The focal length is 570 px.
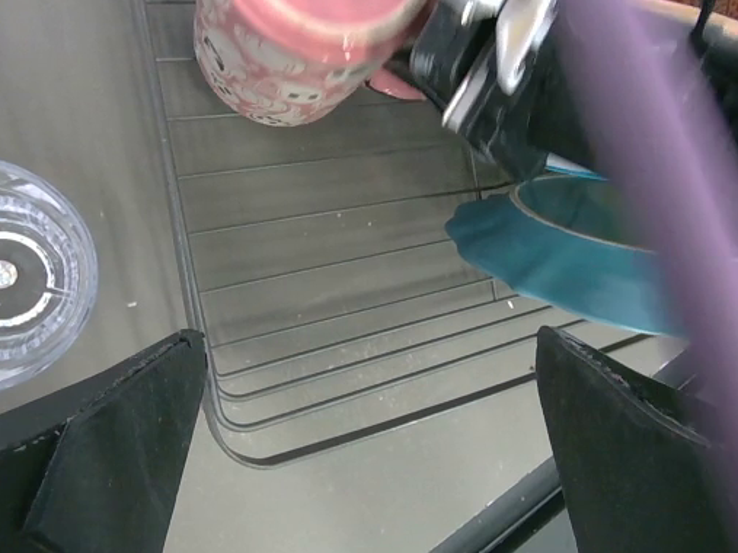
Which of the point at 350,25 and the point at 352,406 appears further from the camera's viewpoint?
the point at 352,406

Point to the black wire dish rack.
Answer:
(313, 312)

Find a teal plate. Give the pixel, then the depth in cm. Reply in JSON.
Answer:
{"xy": [619, 259], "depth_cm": 25.2}

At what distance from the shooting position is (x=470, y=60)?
0.580 ft

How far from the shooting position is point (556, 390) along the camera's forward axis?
0.132 metres

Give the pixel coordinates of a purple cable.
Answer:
(648, 137)

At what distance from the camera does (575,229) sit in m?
0.270

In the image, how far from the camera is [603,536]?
0.349 feet

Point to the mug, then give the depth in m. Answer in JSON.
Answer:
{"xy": [299, 19], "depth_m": 0.194}

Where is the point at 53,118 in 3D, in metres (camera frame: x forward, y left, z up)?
(0.284, 0.160, 0.080)

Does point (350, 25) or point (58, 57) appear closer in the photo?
point (350, 25)

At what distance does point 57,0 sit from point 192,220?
130mm

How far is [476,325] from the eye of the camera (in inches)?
15.55

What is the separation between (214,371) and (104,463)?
0.226 metres

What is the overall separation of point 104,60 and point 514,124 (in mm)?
225

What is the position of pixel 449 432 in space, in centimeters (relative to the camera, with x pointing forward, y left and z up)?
(38.4, -5.4, -10.5)

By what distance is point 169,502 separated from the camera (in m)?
0.125

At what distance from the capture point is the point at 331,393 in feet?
1.140

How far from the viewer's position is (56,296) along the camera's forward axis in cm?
28.2

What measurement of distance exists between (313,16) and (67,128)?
163mm

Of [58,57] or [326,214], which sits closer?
[58,57]
